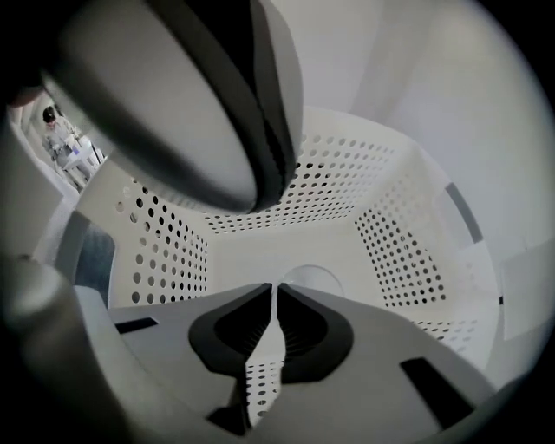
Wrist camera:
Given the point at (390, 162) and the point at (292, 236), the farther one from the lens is the point at (292, 236).
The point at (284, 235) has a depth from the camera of 25cm.
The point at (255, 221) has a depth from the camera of 22cm.
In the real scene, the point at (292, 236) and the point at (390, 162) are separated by 21cm, point to point.
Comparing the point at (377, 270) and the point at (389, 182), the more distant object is the point at (377, 270).
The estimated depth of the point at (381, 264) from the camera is 20cm.
